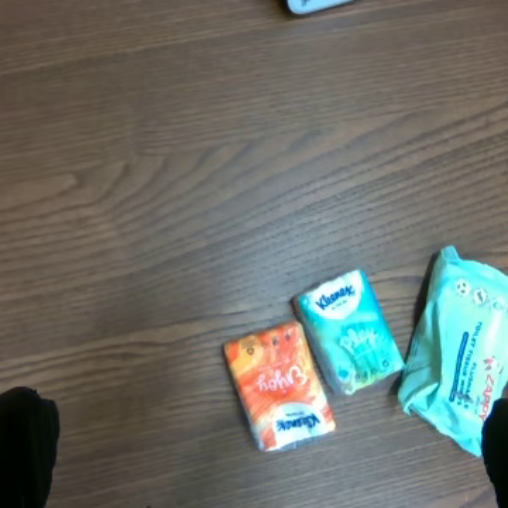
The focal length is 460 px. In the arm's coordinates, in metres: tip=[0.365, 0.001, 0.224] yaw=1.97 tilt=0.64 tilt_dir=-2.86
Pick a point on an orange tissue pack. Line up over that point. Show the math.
Orange tissue pack: at (270, 359)
Where the gripper would land: (239, 362)
Offset right in the picture ≈ 0.020 m
Offset up in the picture ≈ 0.003 m
Picture right, in the arm's axes = (cos(yaw), sin(yaw)) = (cos(1.97), sin(1.97)) = (-0.389, 0.921)
Picture up, in the arm's axes = (-sin(yaw), cos(yaw)) = (-0.921, -0.389)
Move = offset right · picture right + offset up · picture up = 0.020 · (-0.389, 0.921) + 0.003 · (-0.921, -0.389) = (-0.011, 0.017) m
Goal = tip + move = (0.365, 0.001) + (-0.011, 0.017) = (0.354, 0.018) m
Length of the move = √((-0.011)² + 0.017²) = 0.02025 m
Already lined up (within 0.02 m)? 0.02025 ≥ 0.02, so no
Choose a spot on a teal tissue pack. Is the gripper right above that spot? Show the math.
Teal tissue pack: at (339, 309)
Where the gripper would land: (239, 362)
Offset right in the picture ≈ 0.065 m
Offset up in the picture ≈ 0.034 m
Picture right, in the arm's axes = (cos(yaw), sin(yaw)) = (cos(1.97), sin(1.97)) = (-0.389, 0.921)
Picture up, in the arm's axes = (-sin(yaw), cos(yaw)) = (-0.921, -0.389)
Move = offset right · picture right + offset up · picture up = 0.065 · (-0.389, 0.921) + 0.034 · (-0.921, -0.389) = (-0.057, 0.047) m
Goal = tip + move = (0.365, 0.001) + (-0.057, 0.047) = (0.308, 0.048) m
Length of the move = √((-0.057)² + 0.047²) = 0.074 m
Lined up (within 0.02 m)? 0.074 ≥ 0.02, so no
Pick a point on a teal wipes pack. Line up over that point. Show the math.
Teal wipes pack: at (470, 329)
Where the gripper would land: (239, 362)
Offset right in the picture ≈ 0.159 m
Offset up in the picture ≈ 0.022 m
Picture right, in the arm's axes = (cos(yaw), sin(yaw)) = (cos(1.97), sin(1.97)) = (-0.389, 0.921)
Picture up, in the arm's axes = (-sin(yaw), cos(yaw)) = (-0.921, -0.389)
Move = offset right · picture right + offset up · picture up = 0.159 · (-0.389, 0.921) + 0.022 · (-0.921, -0.389) = (-0.082, 0.138) m
Goal = tip + move = (0.365, 0.001) + (-0.082, 0.138) = (0.283, 0.139) m
Length of the move = √((-0.082)² + 0.138²) = 0.161 m
Already lined up (within 0.02 m)? 0.161 ≥ 0.02, so no
